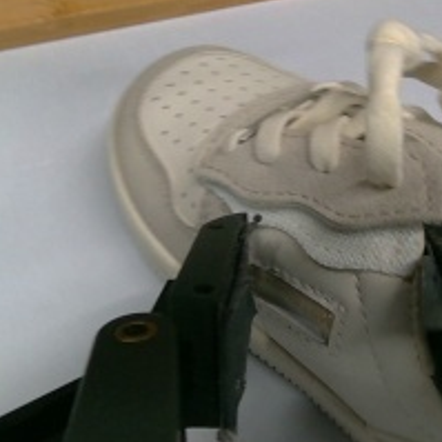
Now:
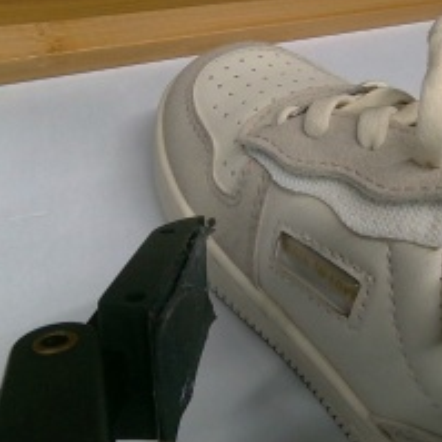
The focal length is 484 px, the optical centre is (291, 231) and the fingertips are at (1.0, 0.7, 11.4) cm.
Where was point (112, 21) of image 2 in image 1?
out of view
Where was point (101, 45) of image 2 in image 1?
[103, 7]
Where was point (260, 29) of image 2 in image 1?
out of view
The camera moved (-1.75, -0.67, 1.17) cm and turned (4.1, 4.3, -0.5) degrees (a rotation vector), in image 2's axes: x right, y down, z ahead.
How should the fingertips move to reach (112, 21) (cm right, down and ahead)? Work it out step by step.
In image 1: out of view, so can't triangulate
Estimated depth ≈ 18.9 cm
Right of the camera = (x − centre x) × depth ÷ focal length = (112 − 291) × 18.9 ÷ 484 = -7.0 cm
Down from the camera = (y − centre y) × depth ÷ focal length = (21 − 231) × 18.9 ÷ 484 = -8.2 cm
From the fingertips = (right, down, depth) − fingertips = (-7.0, -8.2, 18.9) − (1.0, 0.7, 11.4) = (-8.0, -8.9, 7.5) cm
Would closing now pinch that exact spot? no
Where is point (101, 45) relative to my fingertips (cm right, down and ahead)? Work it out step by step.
In image 1: (103, 7)
Lens distortion: small
Corrected for the turn = (103, 7) rotated by (-4.1, -4.3, 0.5) degrees = (68, 40)
Parallax in x = 68 − 101 = -33 px
Pixels from centre = 68 − 291 = -223 px
Depth = (focal length × move right − pixels from centre × move ahead) ÷ parallax = (484 × (-1.75) − (-223) × 1.17) ÷ (-33) = (-847 − (-260.91)) ÷ (-33) = -586.09 ÷ (-33) = 17.8 cm
Right of the camera = (x − centre x) × depth ÷ focal length = (101 − 291) × 17.8 ÷ 484 = -7.0 cm
Down from the camera = (y − centre y) × depth ÷ focal length = (45 − 231) × 17.8 ÷ 484 = -6.8 cm
From the fingertips = (right, down, depth) − fingertips = (-7.0, -6.8, 17.8) − (1.0, 0.7, 11.4) = (-8.0, -7.5, 6.4) cm
Would closing now pinch that exact spot? no
